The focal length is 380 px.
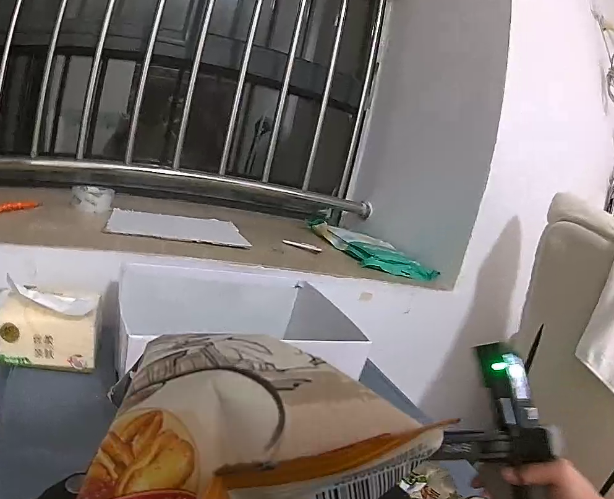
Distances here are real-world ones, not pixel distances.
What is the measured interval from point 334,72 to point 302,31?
0.167 m

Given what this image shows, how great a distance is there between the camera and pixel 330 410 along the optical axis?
8.0 centimetres

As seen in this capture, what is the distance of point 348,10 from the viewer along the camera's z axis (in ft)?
3.687

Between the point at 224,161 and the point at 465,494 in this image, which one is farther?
the point at 224,161

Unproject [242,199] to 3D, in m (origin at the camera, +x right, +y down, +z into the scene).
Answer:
(-0.196, -0.158, 1.172)

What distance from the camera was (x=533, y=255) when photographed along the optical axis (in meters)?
1.025

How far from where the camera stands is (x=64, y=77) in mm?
760

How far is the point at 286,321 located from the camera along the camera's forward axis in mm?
617

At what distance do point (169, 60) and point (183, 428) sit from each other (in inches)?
41.23

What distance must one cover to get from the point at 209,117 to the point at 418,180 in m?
0.597

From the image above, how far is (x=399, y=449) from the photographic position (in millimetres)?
74

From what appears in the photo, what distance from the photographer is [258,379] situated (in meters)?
0.085

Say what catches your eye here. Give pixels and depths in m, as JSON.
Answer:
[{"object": "white box", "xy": [208, 310], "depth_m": 0.547}, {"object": "blue table", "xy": [47, 428], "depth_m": 0.284}, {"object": "puffy chip bag", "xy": [232, 453], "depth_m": 0.064}]

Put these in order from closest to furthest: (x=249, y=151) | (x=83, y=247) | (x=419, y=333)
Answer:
(x=83, y=247) < (x=419, y=333) < (x=249, y=151)

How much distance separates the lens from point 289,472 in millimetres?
62

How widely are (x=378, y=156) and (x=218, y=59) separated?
1.870 ft

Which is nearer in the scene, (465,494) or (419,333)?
(465,494)

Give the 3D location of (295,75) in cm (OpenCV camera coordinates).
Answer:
(-1.0, -52.7, 106.6)
